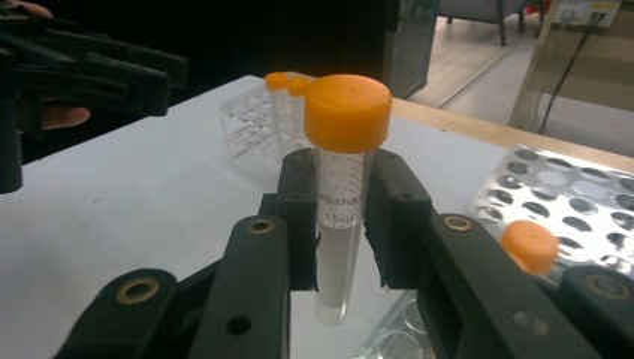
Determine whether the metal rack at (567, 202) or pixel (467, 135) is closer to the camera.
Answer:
Looks like the metal rack at (567, 202).
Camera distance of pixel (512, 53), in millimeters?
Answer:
About 2785 mm from the camera.
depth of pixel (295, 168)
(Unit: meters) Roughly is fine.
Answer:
It's 0.09 m away.
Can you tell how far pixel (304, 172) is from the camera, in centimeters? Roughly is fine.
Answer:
The camera is 9 cm from pixel (304, 172).
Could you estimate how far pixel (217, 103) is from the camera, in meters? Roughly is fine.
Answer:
It's roughly 0.55 m from the lens.
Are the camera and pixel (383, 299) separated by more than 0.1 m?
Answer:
Yes
